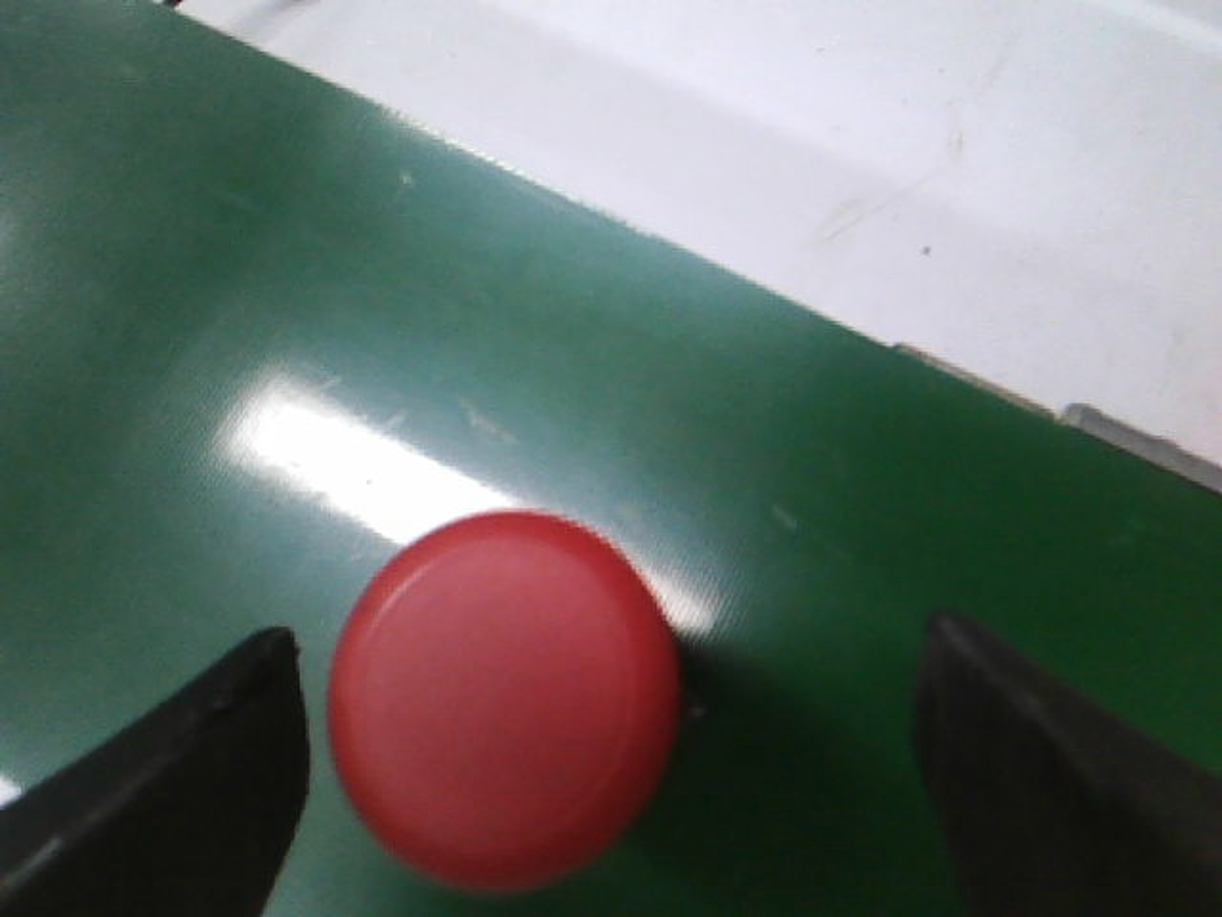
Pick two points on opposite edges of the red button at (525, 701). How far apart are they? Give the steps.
Real size ≈ 3.9 cm
Opposite edges: (329, 701), (678, 701)
Size in pixels = 678 - 329 = 349 px
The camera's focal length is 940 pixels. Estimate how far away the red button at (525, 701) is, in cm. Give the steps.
Distance = focal length × real size / size in pixels = 940 × 3.9 / 349 = 10.5 cm
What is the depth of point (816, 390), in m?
0.183
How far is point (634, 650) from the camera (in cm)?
10.3
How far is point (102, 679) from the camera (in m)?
0.180
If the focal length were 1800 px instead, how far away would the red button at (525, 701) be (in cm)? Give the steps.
Distance = focal length × real size / size in pixels = 1800 × 3.9 / 349 = 20.1 cm
